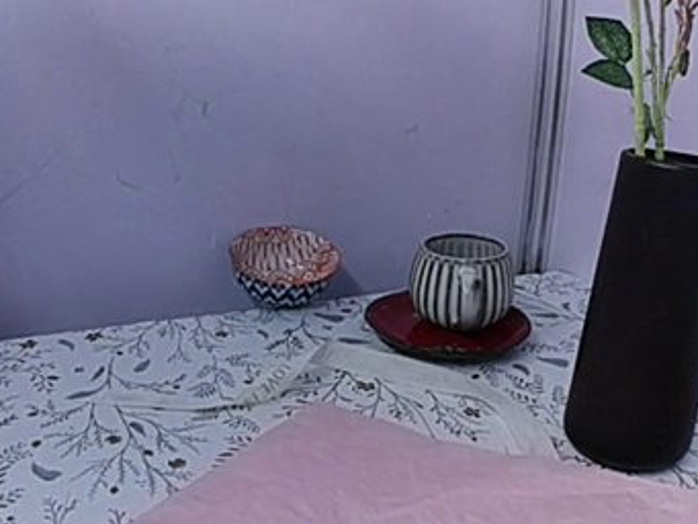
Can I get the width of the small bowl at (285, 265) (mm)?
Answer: 107 millimetres
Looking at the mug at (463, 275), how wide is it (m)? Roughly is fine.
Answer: 0.10 metres
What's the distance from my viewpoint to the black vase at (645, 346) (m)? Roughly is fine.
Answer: 0.42 metres
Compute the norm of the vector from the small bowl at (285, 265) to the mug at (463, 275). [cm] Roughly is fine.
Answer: 20 centimetres
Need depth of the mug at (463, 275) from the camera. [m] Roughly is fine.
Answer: 0.62 metres
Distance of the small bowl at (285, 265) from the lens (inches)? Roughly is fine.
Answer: 28 inches
